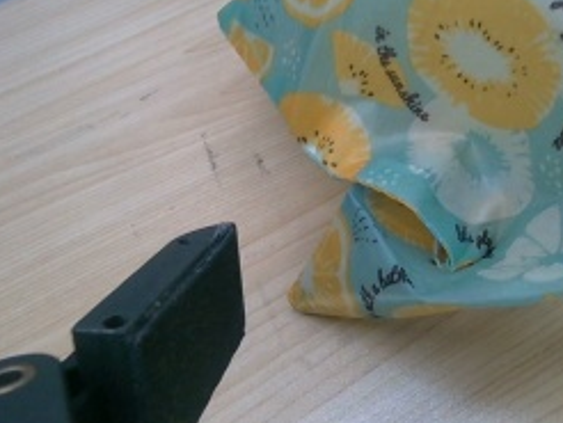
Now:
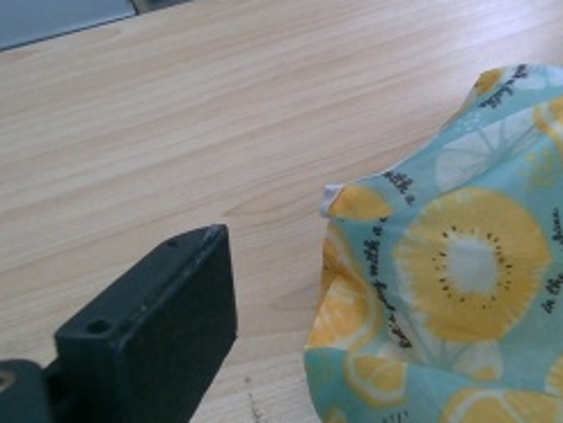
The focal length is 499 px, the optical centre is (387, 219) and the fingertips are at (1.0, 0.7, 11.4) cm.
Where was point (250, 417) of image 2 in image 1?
[204, 152]
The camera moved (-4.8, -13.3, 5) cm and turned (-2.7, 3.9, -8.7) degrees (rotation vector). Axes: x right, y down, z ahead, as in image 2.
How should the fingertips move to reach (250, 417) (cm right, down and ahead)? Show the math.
Same point in image 1: (204, 152)
Lens distortion: small
Corrected for the turn = (204, 152) rotated by (2.7, -3.9, 8.7) degrees = (177, 95)
Shift in y = 95 − 417 = -322 px
Pixels from centre = 95 − 219 = -124 px
Depth = (focal length × move down − pixels from centre × move ahead) / shift = (499 × (-13.3) − (-124) × 5) / (-322) = (-6636.7 − (-620)) / (-322) = -6016.7 / (-322) = 18.7 cm
Right of the camera = (x − centre x) × depth / focal length = (250 − 387) × 18.7 / 499 = -5.1 cm
Down from the camera = (y − centre y) × depth / focal length = (417 − 219) × 18.7 / 499 = 7.4 cm
Offset = (right, down, depth) − fingertips = (-5.1, 7.4, 18.7) − (1.0, 0.7, 11.4) = (-6.1, 6.7, 7.3) cm
If I closed now, would that point be between the fingertips? no
